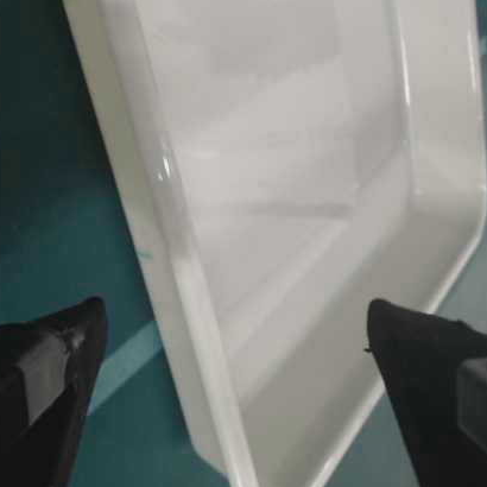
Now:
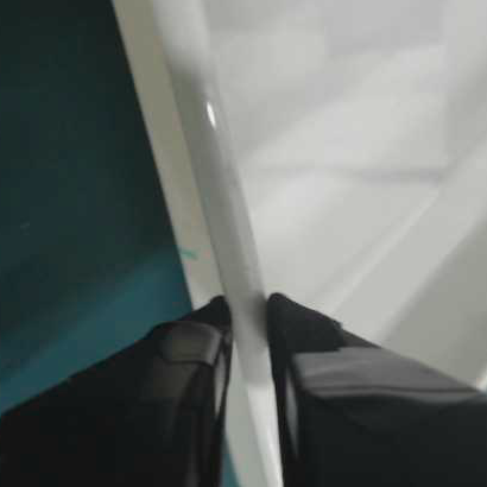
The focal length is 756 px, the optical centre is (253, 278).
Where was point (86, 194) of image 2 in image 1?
[73, 201]
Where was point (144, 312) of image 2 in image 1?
[117, 298]
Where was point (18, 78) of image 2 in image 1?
[25, 111]
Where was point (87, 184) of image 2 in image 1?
[73, 194]
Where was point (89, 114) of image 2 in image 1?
[75, 139]
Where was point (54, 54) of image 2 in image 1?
[50, 93]
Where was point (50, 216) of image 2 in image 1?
[47, 217]
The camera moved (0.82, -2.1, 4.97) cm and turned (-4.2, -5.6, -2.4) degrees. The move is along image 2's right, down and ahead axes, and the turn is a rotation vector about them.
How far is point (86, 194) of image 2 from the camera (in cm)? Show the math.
Same point in image 1: (73, 201)
Lens distortion: small
Corrected for the turn = (73, 201) rotated by (4.2, 5.6, 2.4) degrees = (153, 140)
Disparity in x = 153 − 86 = 67 px
Pixels from centre = 153 − 253 = -100 px
Depth = (focal length × move right − pixels from centre × move ahead) / disparity = (756 × 0.82 − (-100) × 4.97) / 67 = (619.92 − (-497)) / 67 = 1116.92 / 67 = 16.7 cm
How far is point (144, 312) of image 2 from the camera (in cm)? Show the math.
Same point in image 1: (117, 298)
Lens distortion: small
Corrected for the turn = (117, 298) rotated by (4.2, 5.6, 2.4) degrees = (193, 239)
Disparity in y = 239 − 312 = -73 px
Pixels from centre = 239 − 278 = -39 px
Depth = (focal length × move down − pixels from centre × move ahead) / disparity = (756 × (-2.1) − (-39) × 4.97) / (-73) = (-1587.6 − (-193.83)) / (-73) = -1393.77 / (-73) = 19.1 cm
